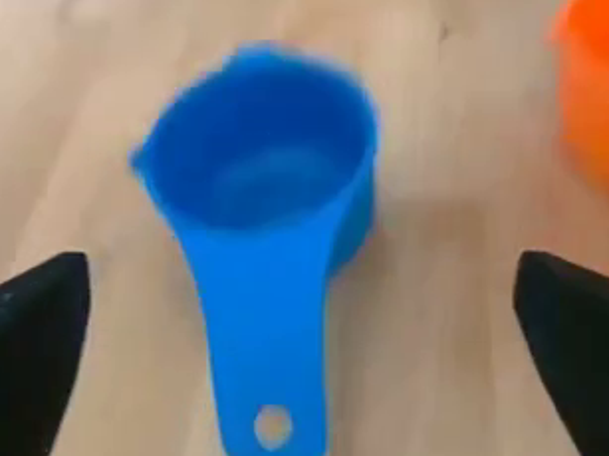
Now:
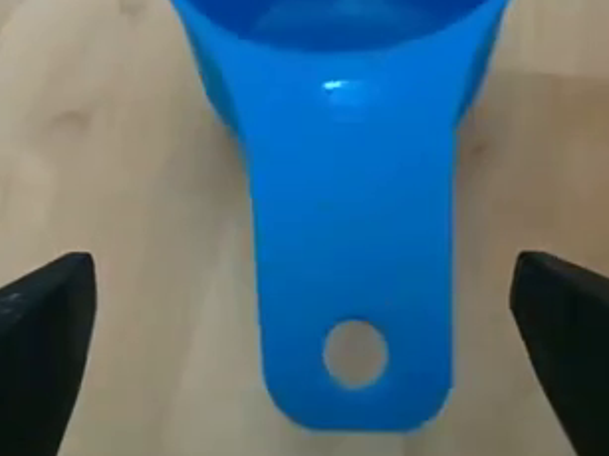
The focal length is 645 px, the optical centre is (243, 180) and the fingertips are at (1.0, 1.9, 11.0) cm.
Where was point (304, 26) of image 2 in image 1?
[247, 193]
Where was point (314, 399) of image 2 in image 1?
out of view
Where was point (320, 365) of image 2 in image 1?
[253, 435]
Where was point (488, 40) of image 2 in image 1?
[367, 195]
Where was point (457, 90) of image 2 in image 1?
[328, 248]
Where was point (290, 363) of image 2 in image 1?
[236, 435]
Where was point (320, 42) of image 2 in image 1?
[254, 209]
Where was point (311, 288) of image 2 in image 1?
[246, 385]
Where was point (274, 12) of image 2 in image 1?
[229, 177]
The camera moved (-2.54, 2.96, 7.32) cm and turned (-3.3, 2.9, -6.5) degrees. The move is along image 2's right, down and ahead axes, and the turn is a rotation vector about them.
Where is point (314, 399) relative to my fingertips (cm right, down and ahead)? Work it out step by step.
In image 1: out of view, so can't triangulate
Estimated depth ≈ 10.4 cm
Right of the camera = (x - centre x) × depth / focal length = (314 - 243) × 10.4 / 645 = 1.1 cm
Down from the camera = (y - centre y) × depth / focal length = (399 - 180) × 10.4 / 645 = 3.5 cm
From the fingertips = (right, down, depth) - fingertips = (1.1, 3.5, 10.4) - (1.0, 1.9, 11.0) = (0.1, 1.6, -0.6) cm
Is that point where the fingertips would close? maybe
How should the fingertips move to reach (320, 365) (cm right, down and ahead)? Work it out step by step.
In image 1: (253, 435)
Lens distortion: small
With the camera's turn undone = (253, 435) rotated by (3.3, -2.9, 6.5) degrees = (194, 391)
Parallax in x = 194 - 320 = -126 px
Pixels from centre = 194 - 243 = -49 px
Depth = (focal length × move right - pixels from centre × move ahead) / parallax = (645 × (-2.54) - (-49) × 7.32) / (-126) = (-1638.3 - (-358.68)) / (-126) = -1279.62 / (-126) = 10.2 cm
Right of the camera = (x - centre x) × depth / focal length = (320 - 243) × 10.2 / 645 = 1.2 cm
Down from the camera = (y - centre y) × depth / focal length = (365 - 180) × 10.2 / 645 = 2.9 cm
From the fingertips = (right, down, depth) - fingertips = (1.2, 2.9, 10.2) - (1.0, 1.9, 11.0) = (0.2, 1.0, -0.8) cm
Is that point where the fingertips would close? yes
